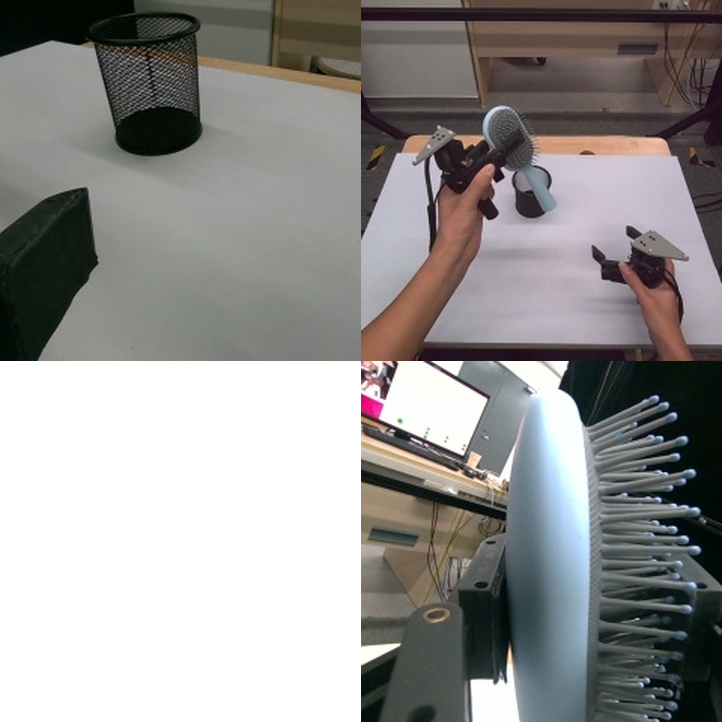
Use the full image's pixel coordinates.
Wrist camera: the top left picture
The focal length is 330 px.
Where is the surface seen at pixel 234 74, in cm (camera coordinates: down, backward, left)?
(-14.0, -42.7, -7.1)

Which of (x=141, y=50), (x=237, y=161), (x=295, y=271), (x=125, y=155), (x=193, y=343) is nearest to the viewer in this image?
(x=193, y=343)

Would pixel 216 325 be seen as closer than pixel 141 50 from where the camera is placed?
Yes

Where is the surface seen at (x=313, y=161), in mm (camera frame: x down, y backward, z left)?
(-15, -259, -109)

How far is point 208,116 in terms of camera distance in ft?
1.109

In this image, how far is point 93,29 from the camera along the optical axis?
264 millimetres

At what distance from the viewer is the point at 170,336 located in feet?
0.523

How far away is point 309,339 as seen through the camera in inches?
5.89

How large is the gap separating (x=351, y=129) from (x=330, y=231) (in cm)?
13.8

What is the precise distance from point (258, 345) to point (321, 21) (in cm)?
141.0

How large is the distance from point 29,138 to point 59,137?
0.095ft

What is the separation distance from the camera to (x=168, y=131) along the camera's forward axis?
0.912ft

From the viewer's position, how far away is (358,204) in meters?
0.217

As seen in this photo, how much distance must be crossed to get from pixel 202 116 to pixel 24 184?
0.175 m

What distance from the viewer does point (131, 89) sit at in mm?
253

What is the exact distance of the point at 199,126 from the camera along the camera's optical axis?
0.987 ft

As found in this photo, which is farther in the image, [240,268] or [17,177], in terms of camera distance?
[17,177]

